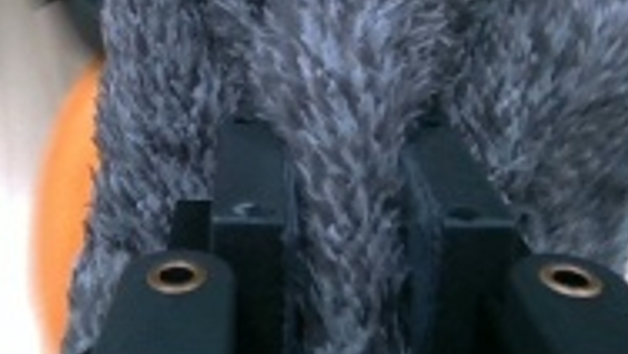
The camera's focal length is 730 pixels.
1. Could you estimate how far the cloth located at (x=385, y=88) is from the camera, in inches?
It's about 3.4 in away.
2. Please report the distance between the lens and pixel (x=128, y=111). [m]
It's 0.092 m away.
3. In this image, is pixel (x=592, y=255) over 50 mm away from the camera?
yes
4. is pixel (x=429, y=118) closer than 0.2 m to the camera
yes
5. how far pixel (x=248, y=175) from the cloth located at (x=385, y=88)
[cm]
Around 2.0 cm, point to point.
